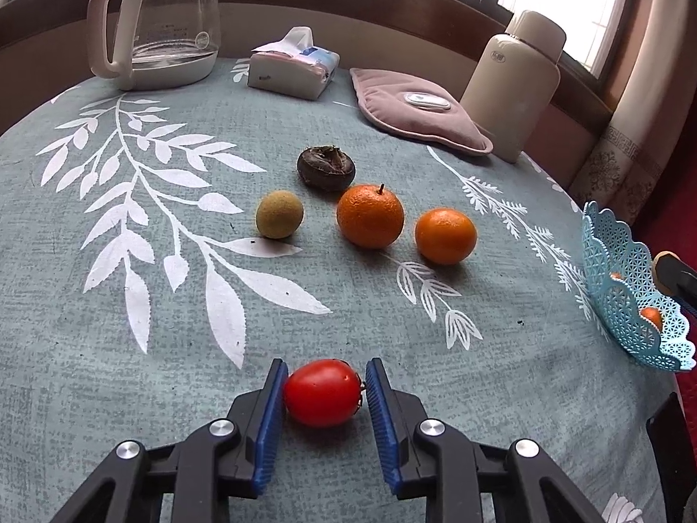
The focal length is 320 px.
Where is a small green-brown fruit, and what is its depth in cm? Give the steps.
Pixel: (280, 215)
Edges: (277, 240), (282, 190)
Size in pixels = sqrt((282 - 277)^2 + (240 - 190)^2) = 50 px
Real size: about 2.8 cm
Depth = focal length * real size / size in pixels = 320 * 2.8 / 50 = 17.9 cm
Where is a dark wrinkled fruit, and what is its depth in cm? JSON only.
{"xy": [326, 168], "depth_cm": 20.5}
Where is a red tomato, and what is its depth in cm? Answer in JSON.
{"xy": [323, 393], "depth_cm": 10.5}
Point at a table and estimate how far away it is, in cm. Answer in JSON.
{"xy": [72, 359], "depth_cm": 10.2}
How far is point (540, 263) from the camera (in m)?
0.235
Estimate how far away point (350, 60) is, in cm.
49.4
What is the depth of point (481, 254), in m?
0.217
